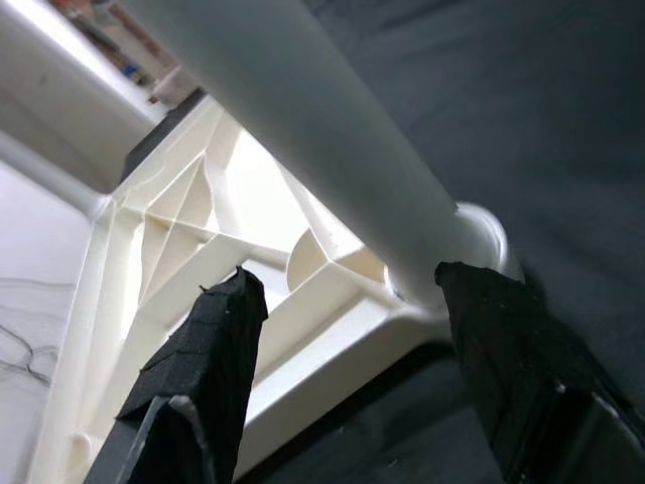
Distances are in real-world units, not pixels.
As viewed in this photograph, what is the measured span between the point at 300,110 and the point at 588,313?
109 mm

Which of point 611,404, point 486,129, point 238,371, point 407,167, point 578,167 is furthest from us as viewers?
point 486,129

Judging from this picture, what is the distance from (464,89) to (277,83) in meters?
0.19

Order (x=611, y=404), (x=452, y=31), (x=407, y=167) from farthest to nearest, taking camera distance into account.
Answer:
(x=452, y=31) → (x=407, y=167) → (x=611, y=404)

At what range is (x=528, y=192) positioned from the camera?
0.547ft

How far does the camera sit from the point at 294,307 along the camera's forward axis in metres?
0.18

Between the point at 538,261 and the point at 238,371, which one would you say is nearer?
the point at 238,371

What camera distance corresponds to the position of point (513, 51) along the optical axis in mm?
233

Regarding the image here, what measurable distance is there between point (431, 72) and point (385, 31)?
0.359 ft

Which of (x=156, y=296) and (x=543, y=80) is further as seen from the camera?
(x=156, y=296)

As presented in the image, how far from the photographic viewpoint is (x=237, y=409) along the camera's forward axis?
3.09 inches

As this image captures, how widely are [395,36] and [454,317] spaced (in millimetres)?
312

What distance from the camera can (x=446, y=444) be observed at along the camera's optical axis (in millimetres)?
136

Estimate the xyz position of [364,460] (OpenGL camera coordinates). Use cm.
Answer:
(1.5, -8.2, -15.2)

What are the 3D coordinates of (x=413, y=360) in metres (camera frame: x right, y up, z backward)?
(0.035, -0.047, -0.159)

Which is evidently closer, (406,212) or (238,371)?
(238,371)

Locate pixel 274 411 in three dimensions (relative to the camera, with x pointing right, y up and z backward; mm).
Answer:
(-21, -70, -166)

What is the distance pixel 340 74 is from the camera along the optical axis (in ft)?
0.32

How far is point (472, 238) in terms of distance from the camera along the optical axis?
5.55 inches

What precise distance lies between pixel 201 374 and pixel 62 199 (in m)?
0.52

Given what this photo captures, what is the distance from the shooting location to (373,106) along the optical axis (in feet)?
0.34

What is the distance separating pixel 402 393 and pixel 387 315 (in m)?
0.03

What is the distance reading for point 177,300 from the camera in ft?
0.90
